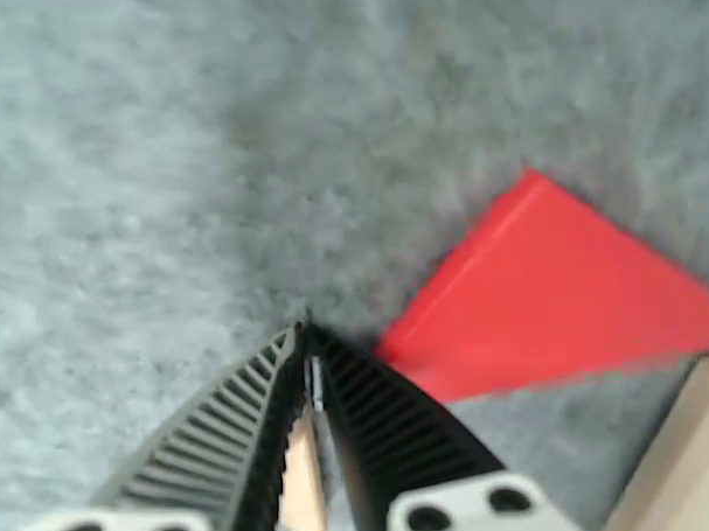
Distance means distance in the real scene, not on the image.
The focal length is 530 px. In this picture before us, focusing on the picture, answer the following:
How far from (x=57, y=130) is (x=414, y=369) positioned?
8.7 cm

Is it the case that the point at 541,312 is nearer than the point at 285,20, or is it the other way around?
the point at 285,20

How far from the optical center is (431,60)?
8.6 centimetres

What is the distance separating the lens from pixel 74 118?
0.089 meters

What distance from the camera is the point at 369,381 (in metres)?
0.104

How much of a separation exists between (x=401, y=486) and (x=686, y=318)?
0.078 metres

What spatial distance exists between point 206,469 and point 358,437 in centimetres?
2.6

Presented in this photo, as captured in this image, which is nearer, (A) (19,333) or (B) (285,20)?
(B) (285,20)

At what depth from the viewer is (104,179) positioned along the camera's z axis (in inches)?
3.81

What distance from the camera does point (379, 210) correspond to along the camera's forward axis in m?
0.104

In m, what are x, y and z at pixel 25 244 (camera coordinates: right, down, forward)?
(-0.065, -0.004, 0.105)

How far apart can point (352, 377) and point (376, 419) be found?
0.014m

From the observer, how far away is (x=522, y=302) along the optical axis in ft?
0.369

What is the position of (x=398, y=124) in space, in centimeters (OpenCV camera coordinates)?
(0.8, -2.5, 9.3)

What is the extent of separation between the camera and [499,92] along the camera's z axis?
0.090 m

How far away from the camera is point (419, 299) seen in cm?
11.7

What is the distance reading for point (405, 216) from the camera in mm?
105

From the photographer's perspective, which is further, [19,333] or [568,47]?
[19,333]

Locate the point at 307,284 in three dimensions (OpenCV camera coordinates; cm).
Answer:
(-1.0, 0.4, 11.5)
